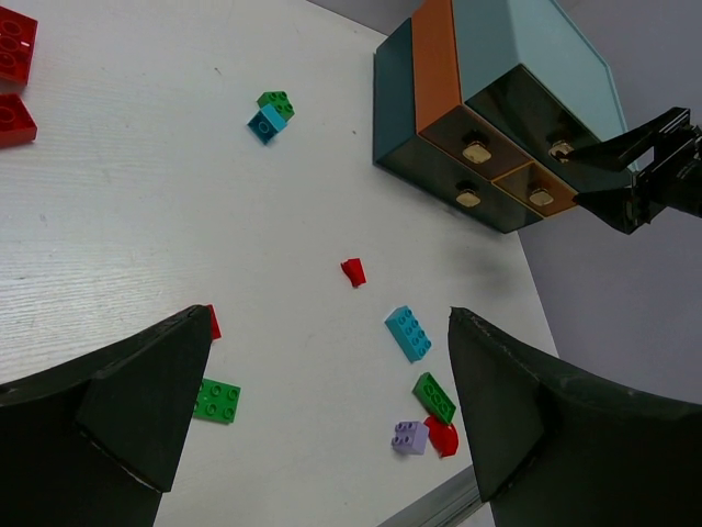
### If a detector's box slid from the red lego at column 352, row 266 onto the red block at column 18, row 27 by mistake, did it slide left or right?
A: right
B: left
B: left

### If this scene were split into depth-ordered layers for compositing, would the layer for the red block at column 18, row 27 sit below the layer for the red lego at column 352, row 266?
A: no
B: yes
A: no

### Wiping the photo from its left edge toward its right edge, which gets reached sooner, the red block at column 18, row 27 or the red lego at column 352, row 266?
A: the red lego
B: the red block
B: the red block

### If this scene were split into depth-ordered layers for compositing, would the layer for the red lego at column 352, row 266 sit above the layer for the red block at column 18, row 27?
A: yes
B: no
B: no

